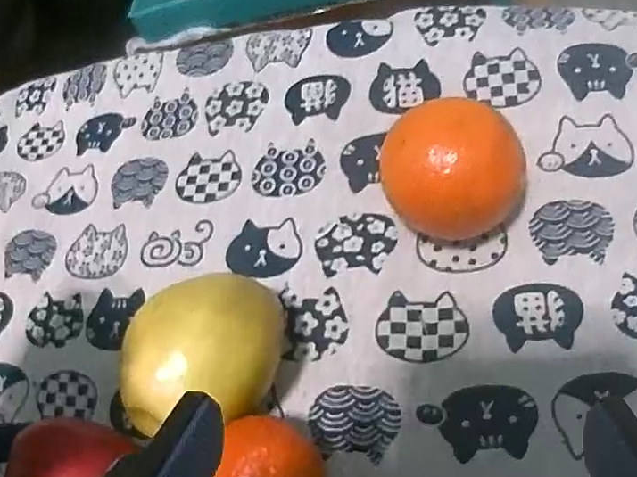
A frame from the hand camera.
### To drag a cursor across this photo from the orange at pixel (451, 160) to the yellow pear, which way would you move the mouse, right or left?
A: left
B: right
A

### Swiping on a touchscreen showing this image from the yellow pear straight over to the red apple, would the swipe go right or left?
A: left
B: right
A

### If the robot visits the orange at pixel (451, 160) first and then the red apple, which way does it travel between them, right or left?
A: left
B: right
A

